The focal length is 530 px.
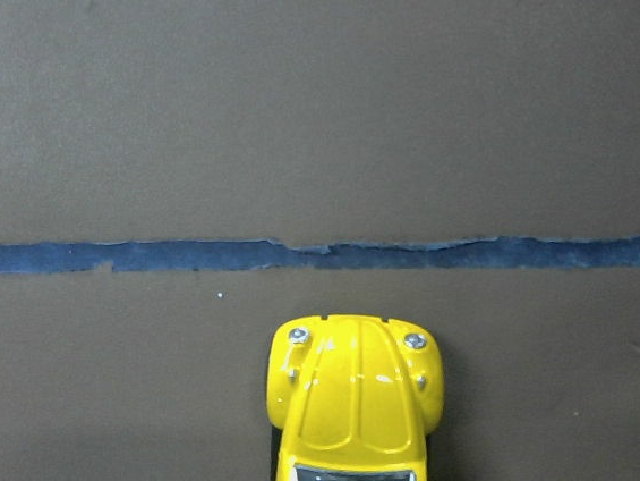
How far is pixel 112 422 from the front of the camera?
0.164 meters

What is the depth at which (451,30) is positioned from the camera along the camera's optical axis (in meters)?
0.159

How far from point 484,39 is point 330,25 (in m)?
0.047

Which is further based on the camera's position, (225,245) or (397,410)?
(225,245)

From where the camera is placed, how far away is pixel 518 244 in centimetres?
15.8

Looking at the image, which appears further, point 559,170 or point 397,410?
point 559,170

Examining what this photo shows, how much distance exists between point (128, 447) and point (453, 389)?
0.102 metres

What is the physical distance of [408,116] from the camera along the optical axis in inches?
6.29

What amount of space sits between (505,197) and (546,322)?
3.9 cm

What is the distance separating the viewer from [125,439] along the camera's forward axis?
0.164 meters

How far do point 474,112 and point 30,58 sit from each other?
0.140 metres

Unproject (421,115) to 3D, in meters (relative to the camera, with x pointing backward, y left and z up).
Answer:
(-0.159, -0.031, 0.038)

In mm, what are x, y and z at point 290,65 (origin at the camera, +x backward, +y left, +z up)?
(-161, 9, 54)

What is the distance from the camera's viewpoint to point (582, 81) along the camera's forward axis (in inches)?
6.18

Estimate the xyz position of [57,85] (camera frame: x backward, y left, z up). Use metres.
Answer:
(-0.165, 0.083, 0.049)

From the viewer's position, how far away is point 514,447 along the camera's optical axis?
0.519ft

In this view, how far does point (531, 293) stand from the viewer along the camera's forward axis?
0.158 metres

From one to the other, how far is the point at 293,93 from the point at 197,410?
0.335 ft

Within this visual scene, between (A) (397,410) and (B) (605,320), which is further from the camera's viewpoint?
(B) (605,320)

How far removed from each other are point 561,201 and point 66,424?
6.59 inches

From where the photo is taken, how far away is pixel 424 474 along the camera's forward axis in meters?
0.121
